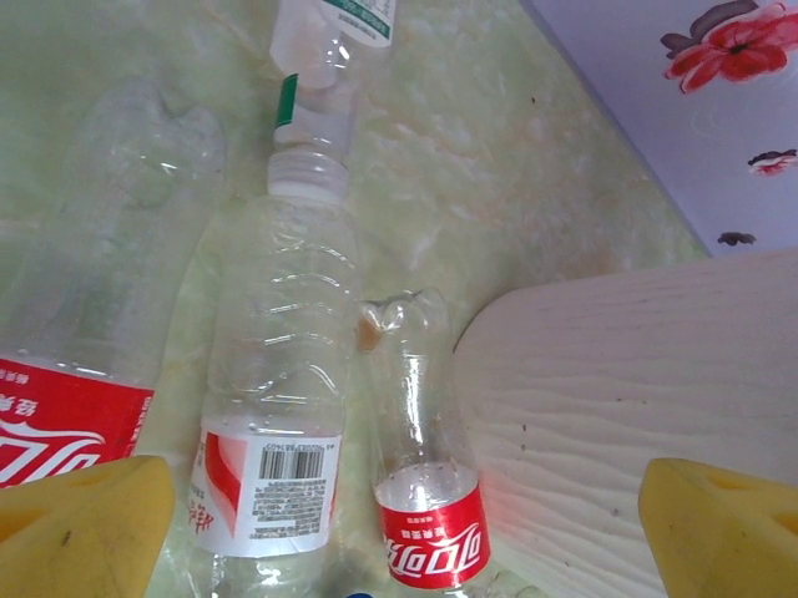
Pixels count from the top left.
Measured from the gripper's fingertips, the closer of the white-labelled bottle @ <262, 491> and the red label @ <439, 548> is the white-labelled bottle.
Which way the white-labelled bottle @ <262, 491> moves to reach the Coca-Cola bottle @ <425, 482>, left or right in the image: right.
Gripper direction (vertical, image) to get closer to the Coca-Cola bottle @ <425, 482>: down.
